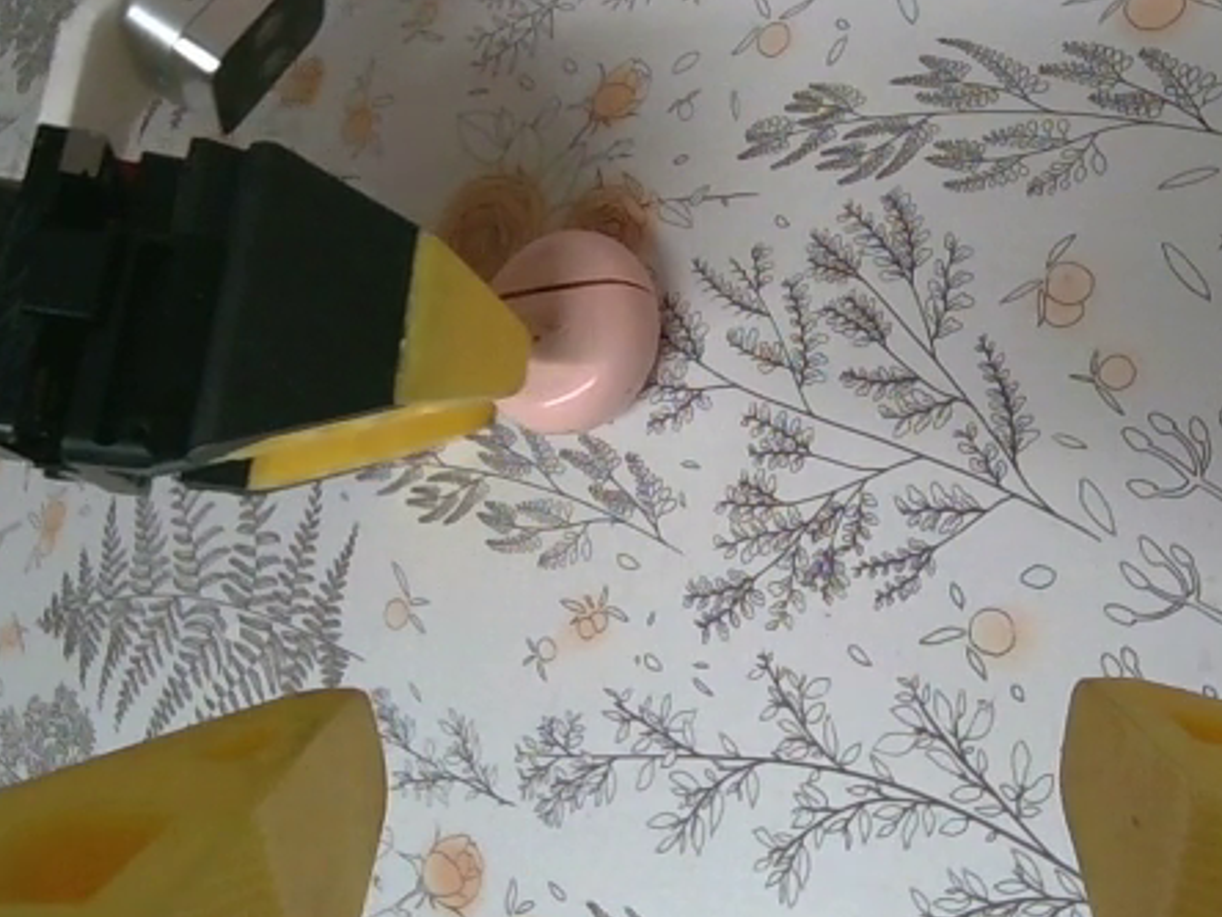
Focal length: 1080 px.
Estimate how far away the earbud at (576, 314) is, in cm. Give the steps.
Actual size ≈ 4.8 cm
Opposite edges: (573, 232), (582, 430)
Size in pixels = √((582 − 573)² + (430 − 232)²) = 198 px
Distance from the camera = focal length × actual size / size in pixels = 1080 × 4.8 / 198 = 26.2 cm
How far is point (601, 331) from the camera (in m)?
0.249
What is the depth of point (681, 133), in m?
0.276
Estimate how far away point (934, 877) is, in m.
0.199
